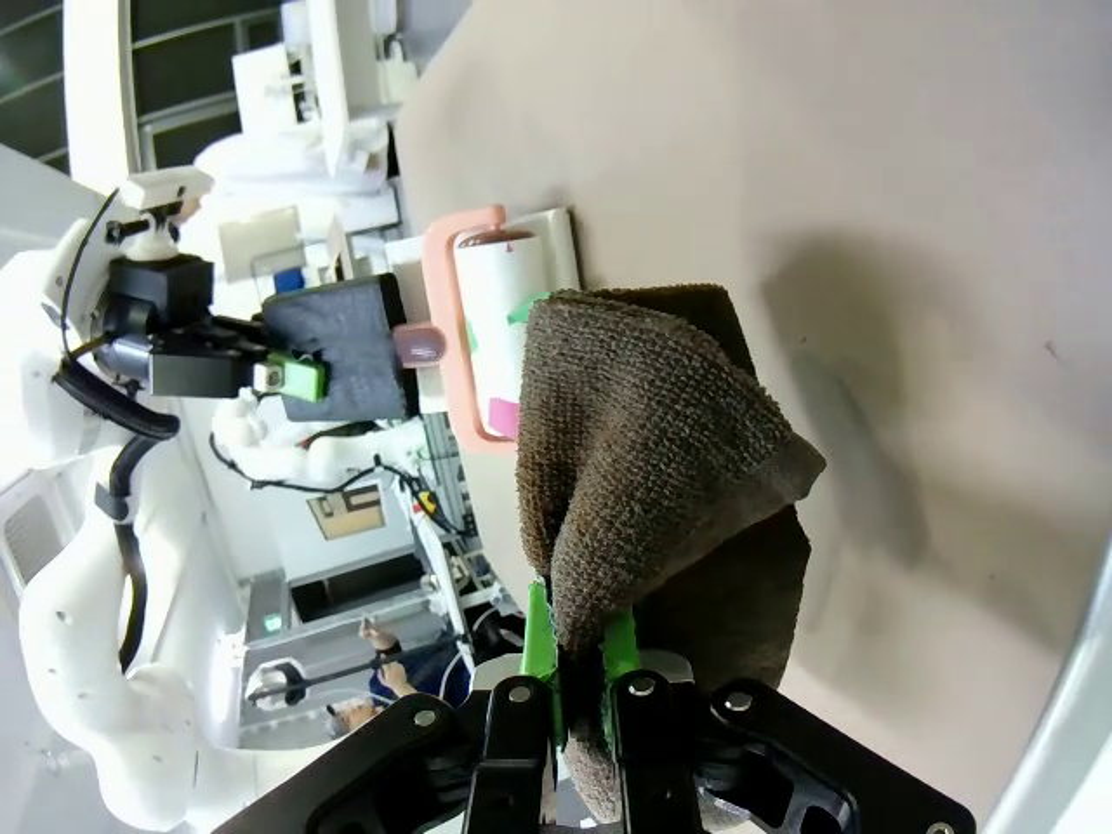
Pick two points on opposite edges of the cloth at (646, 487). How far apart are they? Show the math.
Actual span ≈ 6.8 cm
Edge pixels: (518, 487), (810, 487)
Span in pixels = 810 - 518 = 292 px
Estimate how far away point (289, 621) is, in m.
5.32
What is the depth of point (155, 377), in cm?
32.8
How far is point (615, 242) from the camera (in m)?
0.29
